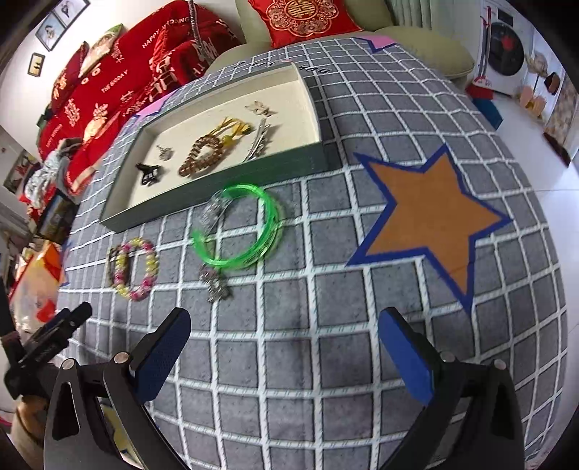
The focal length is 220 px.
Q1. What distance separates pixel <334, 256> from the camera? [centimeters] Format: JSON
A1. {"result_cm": 15.6}

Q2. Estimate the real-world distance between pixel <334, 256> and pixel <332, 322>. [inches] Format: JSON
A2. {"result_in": 1.8}

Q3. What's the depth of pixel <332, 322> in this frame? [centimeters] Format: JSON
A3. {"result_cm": 13.9}

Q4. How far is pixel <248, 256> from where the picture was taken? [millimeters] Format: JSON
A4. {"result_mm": 164}

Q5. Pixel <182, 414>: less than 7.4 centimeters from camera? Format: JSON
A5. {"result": false}

